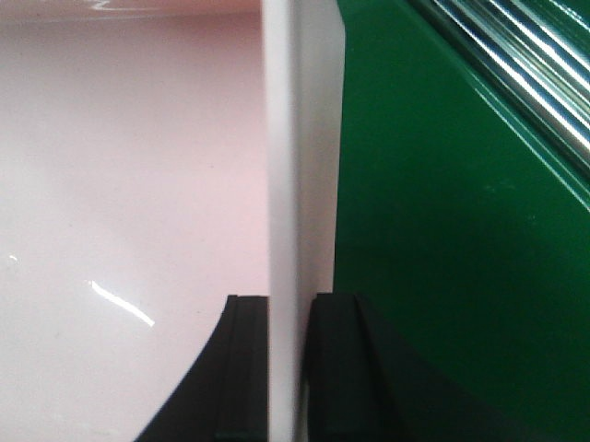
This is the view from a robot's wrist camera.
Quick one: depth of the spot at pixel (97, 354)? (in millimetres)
Approx. 213 millimetres.
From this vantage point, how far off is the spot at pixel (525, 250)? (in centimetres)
Approx. 35.4 centimetres.
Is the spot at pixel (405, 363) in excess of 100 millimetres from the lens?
No.
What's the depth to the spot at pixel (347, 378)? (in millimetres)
Approx. 83 millimetres.
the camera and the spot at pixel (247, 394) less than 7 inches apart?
Yes.
